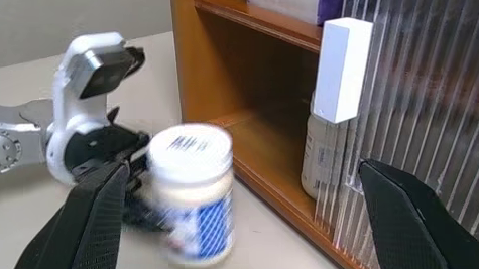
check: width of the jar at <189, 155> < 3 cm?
no
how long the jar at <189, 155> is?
9.7 cm
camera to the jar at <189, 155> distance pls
24.3 cm
